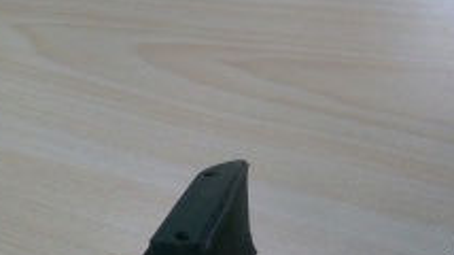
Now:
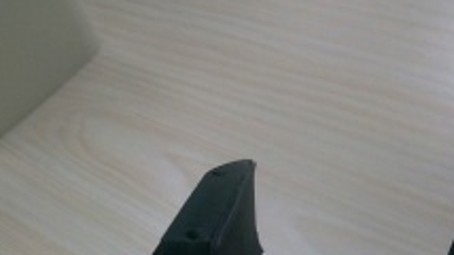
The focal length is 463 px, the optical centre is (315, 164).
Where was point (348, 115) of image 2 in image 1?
out of view
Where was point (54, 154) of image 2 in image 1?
out of view
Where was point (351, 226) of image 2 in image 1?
[193, 44]
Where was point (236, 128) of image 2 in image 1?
out of view
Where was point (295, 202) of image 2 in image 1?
[139, 38]
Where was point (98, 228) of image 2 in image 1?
out of view
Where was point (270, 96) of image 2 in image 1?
out of view
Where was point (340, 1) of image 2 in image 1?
out of view
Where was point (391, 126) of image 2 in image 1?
out of view
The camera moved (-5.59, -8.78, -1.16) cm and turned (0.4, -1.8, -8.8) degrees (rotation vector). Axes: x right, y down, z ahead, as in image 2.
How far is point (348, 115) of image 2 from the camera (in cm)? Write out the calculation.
Match in image 1: out of view, so can't triangulate
Depth by eye ≈ 26.0 cm
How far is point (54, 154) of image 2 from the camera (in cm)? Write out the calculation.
Match in image 1: out of view, so can't triangulate
Depth by eye ≈ 26.9 cm
